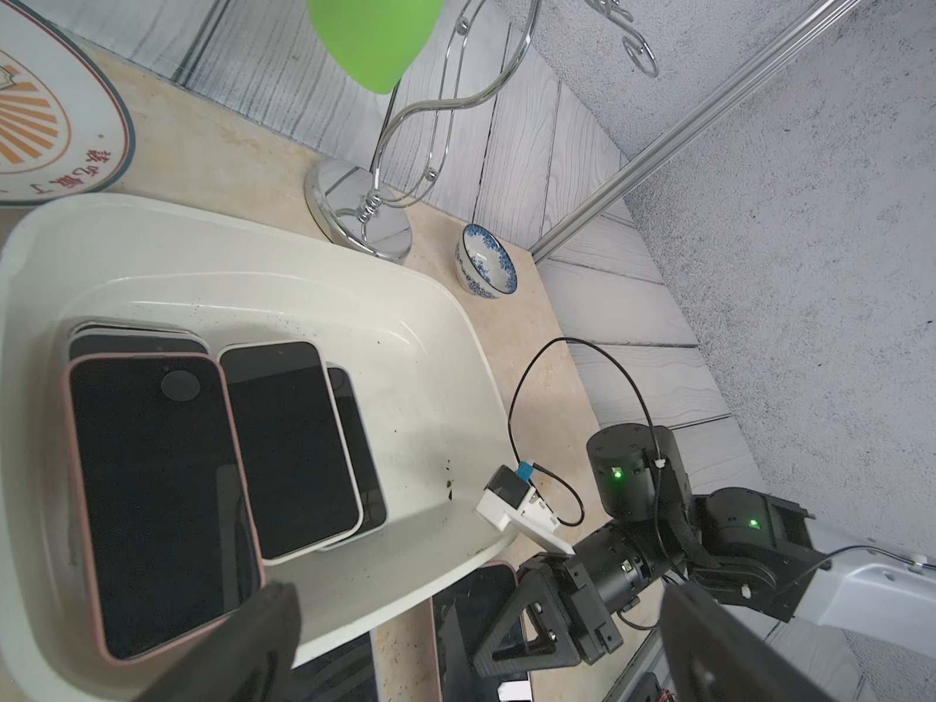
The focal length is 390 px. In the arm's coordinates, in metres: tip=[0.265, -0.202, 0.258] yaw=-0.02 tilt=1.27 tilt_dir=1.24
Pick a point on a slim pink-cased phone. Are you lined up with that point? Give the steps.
Slim pink-cased phone: pixel (70, 420)
Going straight down, the gripper lands at: (186, 657)
Offset right in the picture ≈ -0.099 m
Offset up in the picture ≈ 0.083 m
Picture right, in the arm's axes = (cos(yaw), sin(yaw)) = (cos(-0.02), sin(-0.02)) = (1.000, -0.020)
Picture up, in the arm's axes = (-sin(yaw), cos(yaw)) = (0.020, 1.000)
Move = offset right · picture right + offset up · picture up = -0.099 · (1.000, -0.020) + 0.083 · (0.020, 1.000) = (-0.097, 0.085) m
Goal = tip + move = (0.265, -0.202) + (-0.097, 0.085) = (0.168, -0.117) m
Length of the move = √((-0.097)² + 0.085²) = 0.129 m
Lined up (within 0.02 m)? 0.129 ≥ 0.02, so no
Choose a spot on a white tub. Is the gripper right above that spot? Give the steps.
White tub: pixel (124, 257)
Going straight down, the gripper lands at: (186, 657)
Offset right in the picture ≈ -0.126 m
Offset up in the picture ≈ 0.202 m
Picture right, in the arm's axes = (cos(yaw), sin(yaw)) = (cos(-0.02), sin(-0.02)) = (1.000, -0.020)
Picture up, in the arm's axes = (-sin(yaw), cos(yaw)) = (0.020, 1.000)
Move = offset right · picture right + offset up · picture up = -0.126 · (1.000, -0.020) + 0.202 · (0.020, 1.000) = (-0.122, 0.205) m
Goal = tip + move = (0.265, -0.202) + (-0.122, 0.205) = (0.143, 0.003) m
Length of the move = √((-0.122)² + 0.205²) = 0.239 m
Lined up (within 0.02 m)? 0.239 ≥ 0.02, so no
